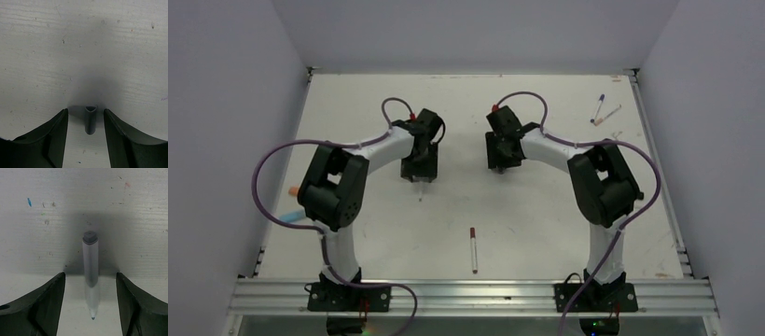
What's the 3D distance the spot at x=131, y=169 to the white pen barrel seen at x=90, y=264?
About 84mm
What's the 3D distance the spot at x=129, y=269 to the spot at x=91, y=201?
About 72mm
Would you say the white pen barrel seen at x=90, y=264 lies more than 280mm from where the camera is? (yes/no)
No
